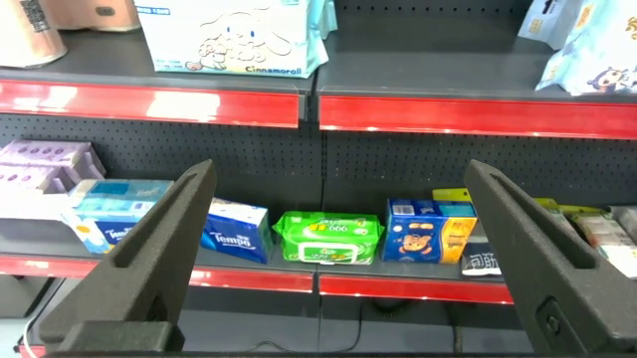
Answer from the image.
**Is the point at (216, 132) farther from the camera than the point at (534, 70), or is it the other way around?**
the point at (216, 132)

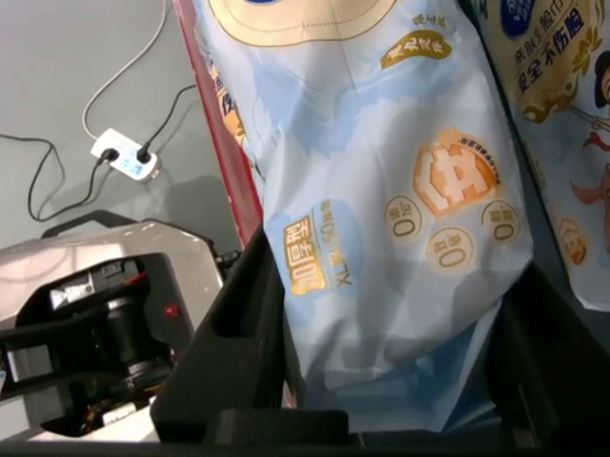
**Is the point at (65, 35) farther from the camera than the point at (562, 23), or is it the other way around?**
the point at (65, 35)

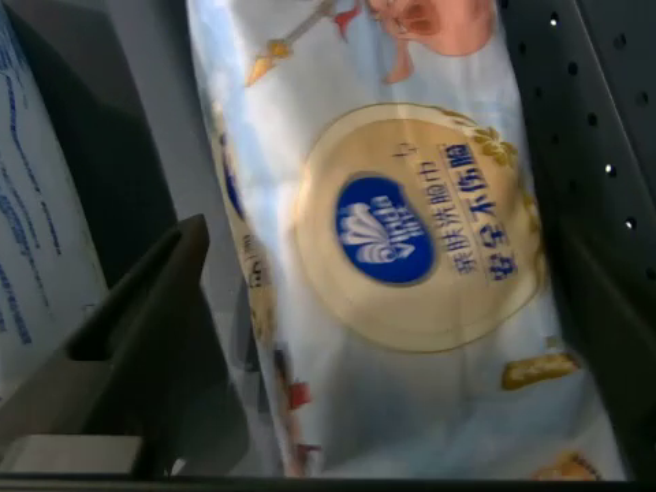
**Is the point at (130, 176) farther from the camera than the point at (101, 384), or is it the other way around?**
the point at (130, 176)

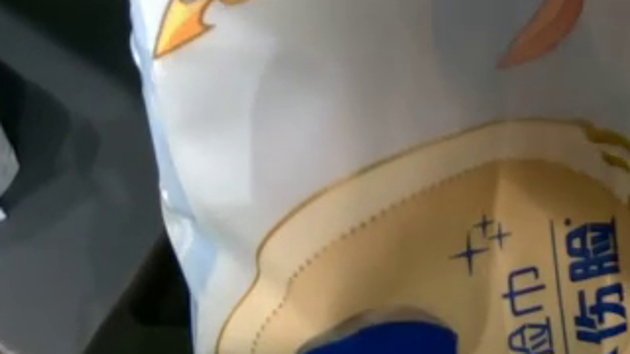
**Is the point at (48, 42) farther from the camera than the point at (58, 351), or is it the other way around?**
the point at (48, 42)

